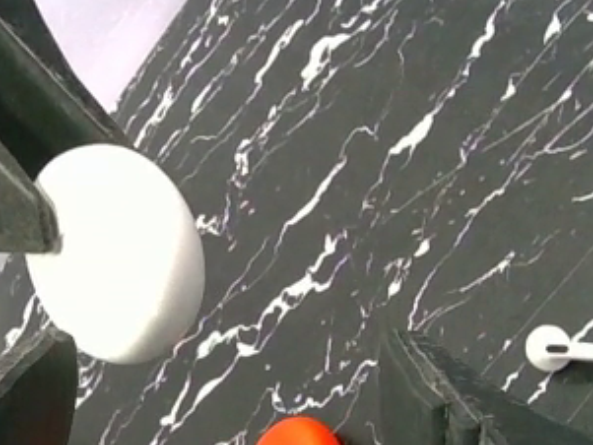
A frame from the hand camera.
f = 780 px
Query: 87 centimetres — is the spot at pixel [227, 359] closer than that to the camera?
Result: yes
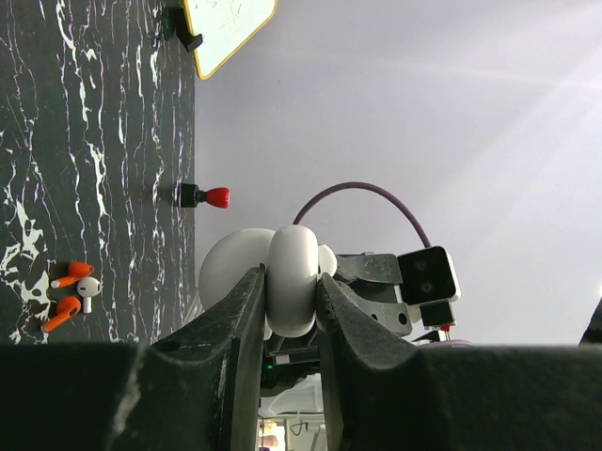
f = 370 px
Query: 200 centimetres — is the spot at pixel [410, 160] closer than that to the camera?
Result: yes
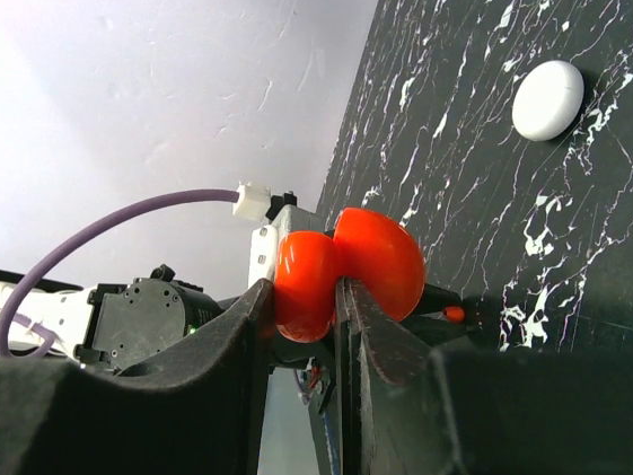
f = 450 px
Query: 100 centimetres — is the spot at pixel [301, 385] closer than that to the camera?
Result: yes
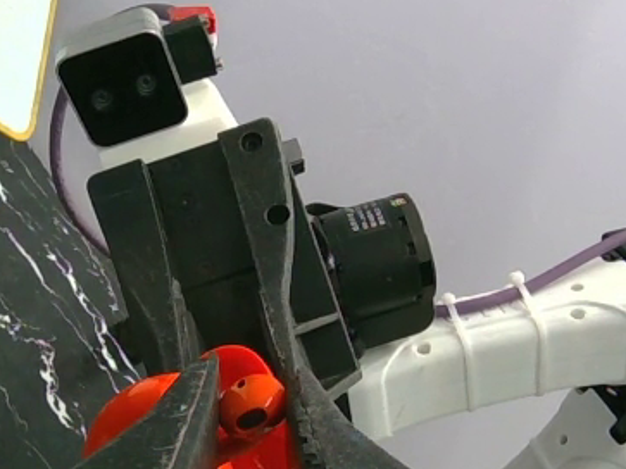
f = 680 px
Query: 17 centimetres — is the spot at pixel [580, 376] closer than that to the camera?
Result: no
